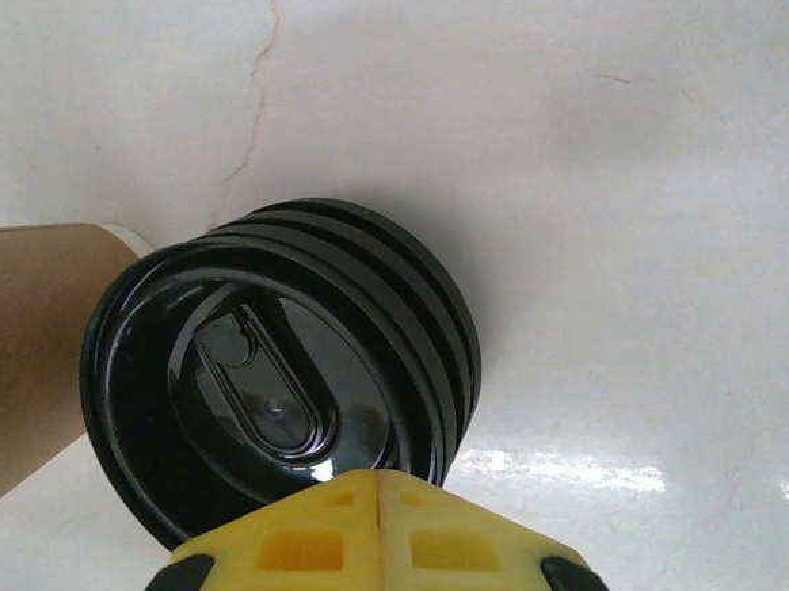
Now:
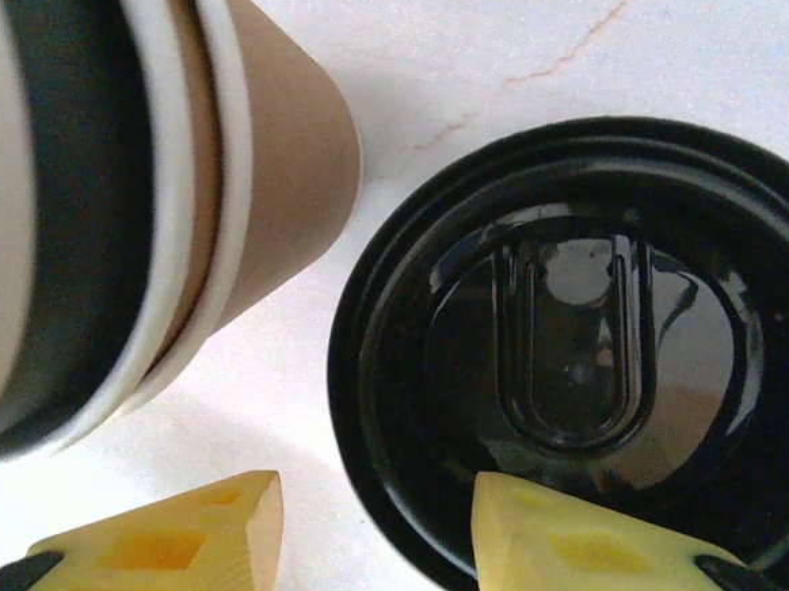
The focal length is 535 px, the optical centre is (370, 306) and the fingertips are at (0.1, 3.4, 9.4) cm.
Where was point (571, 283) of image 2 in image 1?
[227, 351]
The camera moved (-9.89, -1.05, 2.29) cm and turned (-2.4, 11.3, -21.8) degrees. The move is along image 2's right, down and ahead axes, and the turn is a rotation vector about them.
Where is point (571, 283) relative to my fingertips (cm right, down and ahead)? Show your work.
In image 1: (227, 351)
Lens distortion: small
Without the rotation = (227, 351) rotated by (2.4, -11.3, 21.8) degrees = (106, 250)
Parallax in x = 106 - 571 = -465 px
Pixels from centre = 106 - 370 = -264 px
Depth = (focal length × move right - pixels from centre × move ahead) / parallax = (535 × (-9.89) - (-264) × 2.29) / (-465) = (-5291.15 - (-604.56)) / (-465) = -4686.59 / (-465) = 10.1 cm
Right of the camera = (x - centre x) × depth / focal length = (571 - 370) × 10.1 / 535 = 3.8 cm
Down from the camera = (y - centre y) × depth / focal length = (283 - 306) × 10.1 / 535 = -0.4 cm
From the fingertips = (right, down, depth) - fingertips = (3.8, -0.4, 10.1) - (0.1, 3.4, 9.4) = (3.7, -3.8, 0.7) cm
Would closing now pinch that exact spot? no
